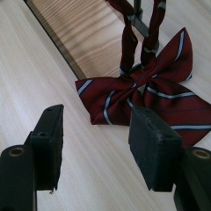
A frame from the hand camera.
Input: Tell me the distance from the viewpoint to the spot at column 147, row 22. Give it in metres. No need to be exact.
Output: 0.26 metres
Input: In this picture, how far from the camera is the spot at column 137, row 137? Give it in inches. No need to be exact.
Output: 4 inches
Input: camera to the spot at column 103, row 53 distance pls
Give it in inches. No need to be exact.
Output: 10 inches
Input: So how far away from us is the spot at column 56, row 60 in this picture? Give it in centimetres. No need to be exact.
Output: 26 centimetres
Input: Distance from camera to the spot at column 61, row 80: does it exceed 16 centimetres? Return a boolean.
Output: true
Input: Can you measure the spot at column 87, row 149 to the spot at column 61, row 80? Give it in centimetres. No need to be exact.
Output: 10 centimetres
